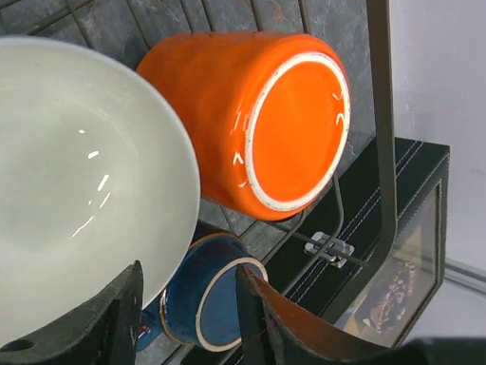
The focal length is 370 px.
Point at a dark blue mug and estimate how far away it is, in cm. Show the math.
Position in the image: (198, 303)
Opposite edges: (190, 343), (236, 236)
Apparent size = √((236 - 190)² + (343 - 236)²) = 116 px
Actual size ≈ 5.8 cm
Distance = focal length · actual size / apparent size = 370 · 5.8 / 116 = 18.5 cm
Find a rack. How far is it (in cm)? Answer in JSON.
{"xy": [382, 80], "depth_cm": 18.8}
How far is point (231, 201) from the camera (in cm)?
16.3
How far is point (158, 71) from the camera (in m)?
0.175
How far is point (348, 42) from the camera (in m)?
0.342
